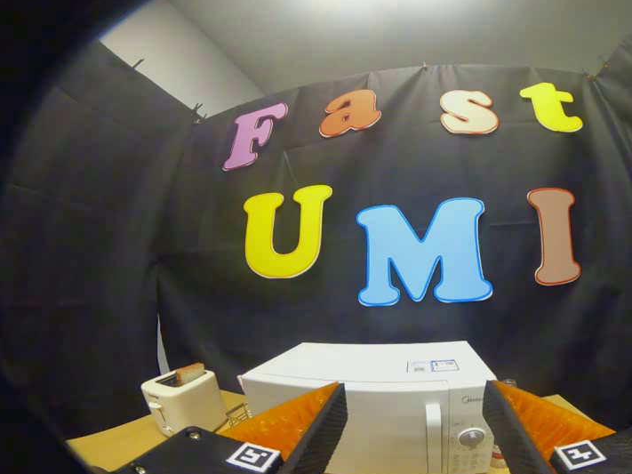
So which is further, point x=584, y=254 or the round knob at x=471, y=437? Point x=584, y=254.
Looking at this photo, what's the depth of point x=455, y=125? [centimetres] 78.4cm.
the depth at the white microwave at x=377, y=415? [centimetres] 32.6cm.
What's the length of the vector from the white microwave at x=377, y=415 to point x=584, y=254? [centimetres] 69.7cm.
